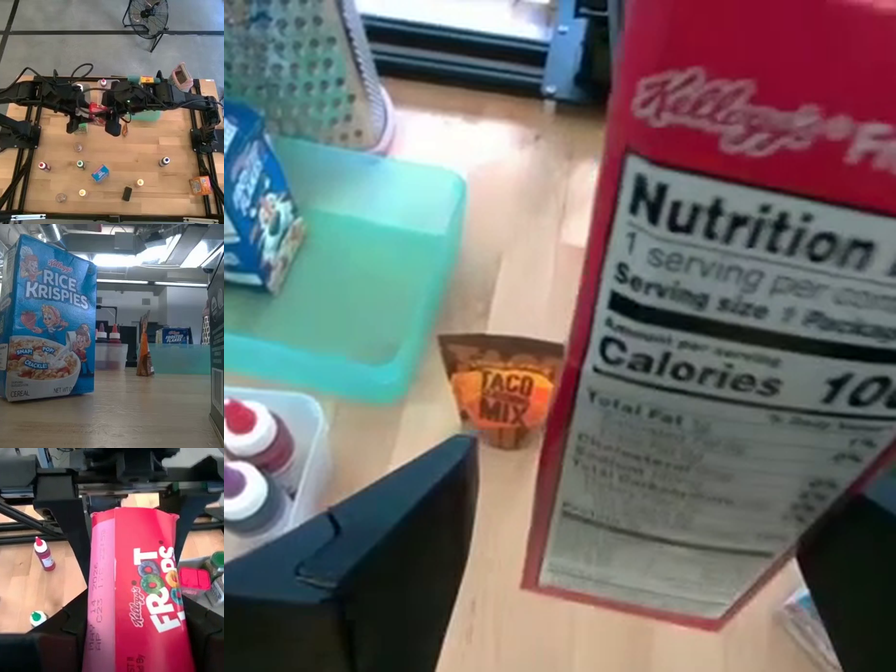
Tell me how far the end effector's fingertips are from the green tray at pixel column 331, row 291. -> 44.5 cm
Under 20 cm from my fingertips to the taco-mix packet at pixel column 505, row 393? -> No
